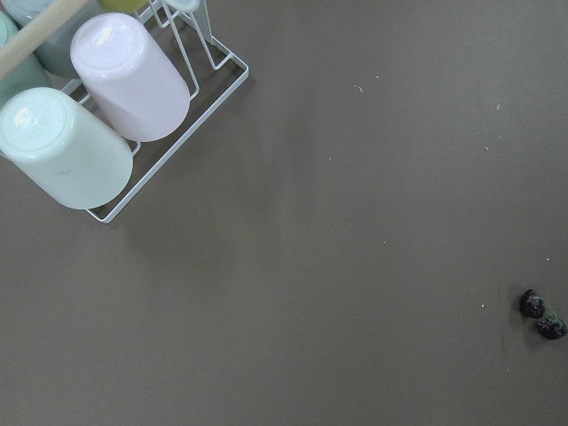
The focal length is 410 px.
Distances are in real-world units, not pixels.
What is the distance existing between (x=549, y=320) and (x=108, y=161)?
1.484 ft

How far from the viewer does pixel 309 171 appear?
0.451 metres

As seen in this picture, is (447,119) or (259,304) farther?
(447,119)

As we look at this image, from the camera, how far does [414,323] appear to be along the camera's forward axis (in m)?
0.431

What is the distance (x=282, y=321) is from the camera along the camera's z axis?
0.421 metres

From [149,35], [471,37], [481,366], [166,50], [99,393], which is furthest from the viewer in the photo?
[471,37]

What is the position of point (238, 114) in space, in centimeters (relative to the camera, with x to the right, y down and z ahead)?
(-5.1, -11.2, 45.6)

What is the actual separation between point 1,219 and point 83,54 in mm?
225

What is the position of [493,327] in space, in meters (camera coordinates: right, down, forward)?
(0.221, 0.119, 0.436)

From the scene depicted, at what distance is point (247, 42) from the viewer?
1.550 feet

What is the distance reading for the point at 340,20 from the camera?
48.6 cm

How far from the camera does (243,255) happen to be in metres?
0.429

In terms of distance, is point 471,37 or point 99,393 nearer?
point 99,393

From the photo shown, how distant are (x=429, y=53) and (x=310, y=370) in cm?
38.3

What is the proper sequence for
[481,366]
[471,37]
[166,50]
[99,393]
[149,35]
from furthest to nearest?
1. [471,37]
2. [166,50]
3. [481,366]
4. [99,393]
5. [149,35]

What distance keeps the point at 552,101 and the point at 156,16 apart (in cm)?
46.8

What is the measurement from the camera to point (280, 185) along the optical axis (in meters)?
0.446

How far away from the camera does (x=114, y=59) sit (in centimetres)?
29.0

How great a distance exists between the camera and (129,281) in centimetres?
41.6

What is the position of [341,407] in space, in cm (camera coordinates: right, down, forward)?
(5.6, 19.1, 41.0)

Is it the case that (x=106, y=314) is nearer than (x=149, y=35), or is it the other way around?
(x=149, y=35)

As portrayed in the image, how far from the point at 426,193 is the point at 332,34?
21.5cm

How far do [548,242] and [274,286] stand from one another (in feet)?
1.009
